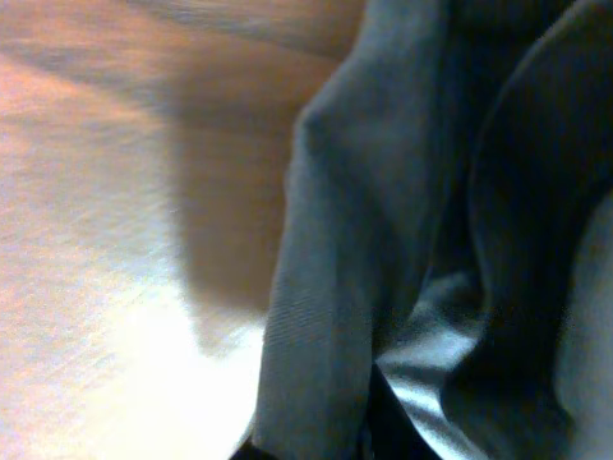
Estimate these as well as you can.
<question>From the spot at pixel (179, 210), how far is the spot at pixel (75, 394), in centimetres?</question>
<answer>About 5.9 centimetres.</answer>
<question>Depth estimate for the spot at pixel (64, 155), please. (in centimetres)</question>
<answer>About 9.5 centimetres.</answer>
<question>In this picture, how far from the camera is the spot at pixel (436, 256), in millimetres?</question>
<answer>About 98 millimetres.</answer>
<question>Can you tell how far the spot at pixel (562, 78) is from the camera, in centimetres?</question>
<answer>About 8.6 centimetres.</answer>
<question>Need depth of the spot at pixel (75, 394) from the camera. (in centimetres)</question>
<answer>About 11.2 centimetres.</answer>
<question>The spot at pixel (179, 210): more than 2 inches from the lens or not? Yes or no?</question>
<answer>Yes.</answer>
